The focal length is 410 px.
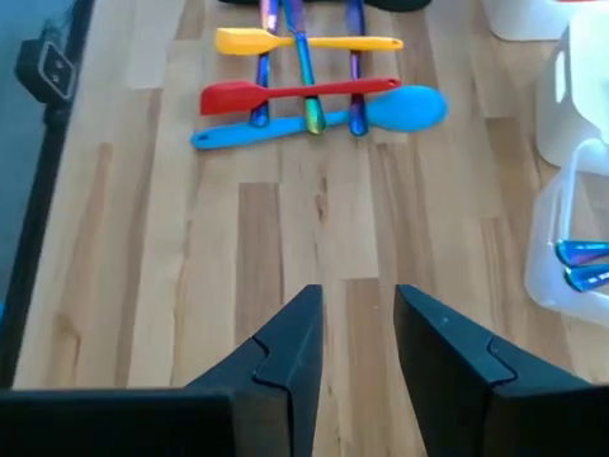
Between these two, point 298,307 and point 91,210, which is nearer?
point 298,307

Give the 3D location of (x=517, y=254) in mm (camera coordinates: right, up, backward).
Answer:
(205, -25, -384)

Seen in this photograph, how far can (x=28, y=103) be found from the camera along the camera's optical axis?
151.1 centimetres

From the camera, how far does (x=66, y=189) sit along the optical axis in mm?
417

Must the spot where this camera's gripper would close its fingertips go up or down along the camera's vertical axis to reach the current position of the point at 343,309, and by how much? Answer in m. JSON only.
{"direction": "down", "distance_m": 0.054}

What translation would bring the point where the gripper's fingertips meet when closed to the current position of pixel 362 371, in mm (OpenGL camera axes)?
(34, -104, -241)

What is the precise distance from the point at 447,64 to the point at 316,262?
0.283 metres

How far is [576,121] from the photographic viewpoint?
0.352 meters

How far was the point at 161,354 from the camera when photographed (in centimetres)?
35.8

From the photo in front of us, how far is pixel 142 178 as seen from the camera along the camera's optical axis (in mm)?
420

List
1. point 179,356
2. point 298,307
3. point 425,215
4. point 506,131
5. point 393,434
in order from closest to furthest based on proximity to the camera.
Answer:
1. point 298,307
2. point 393,434
3. point 179,356
4. point 425,215
5. point 506,131

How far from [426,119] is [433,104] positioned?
0.071ft

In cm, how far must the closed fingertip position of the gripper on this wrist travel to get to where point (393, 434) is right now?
27.5

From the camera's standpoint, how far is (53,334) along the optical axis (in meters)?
0.367

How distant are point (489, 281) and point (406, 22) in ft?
1.070

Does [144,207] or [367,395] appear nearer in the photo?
[367,395]

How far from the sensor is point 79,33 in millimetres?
489

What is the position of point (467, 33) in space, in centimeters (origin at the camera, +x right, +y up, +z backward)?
(19.8, 23.6, -48.4)

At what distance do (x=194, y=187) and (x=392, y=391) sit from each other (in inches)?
10.49

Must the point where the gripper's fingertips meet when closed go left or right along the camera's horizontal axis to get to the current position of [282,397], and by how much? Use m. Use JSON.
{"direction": "left", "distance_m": 0.019}

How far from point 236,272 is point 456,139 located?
267mm

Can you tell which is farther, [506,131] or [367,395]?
[506,131]

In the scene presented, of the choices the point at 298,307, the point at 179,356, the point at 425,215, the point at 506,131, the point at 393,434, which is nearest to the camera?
the point at 298,307

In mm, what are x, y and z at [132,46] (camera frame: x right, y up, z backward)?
(-199, 211, -483)

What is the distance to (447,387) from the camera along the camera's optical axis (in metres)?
0.071

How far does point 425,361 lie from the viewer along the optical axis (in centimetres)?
8.1

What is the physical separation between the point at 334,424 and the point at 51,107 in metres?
0.424
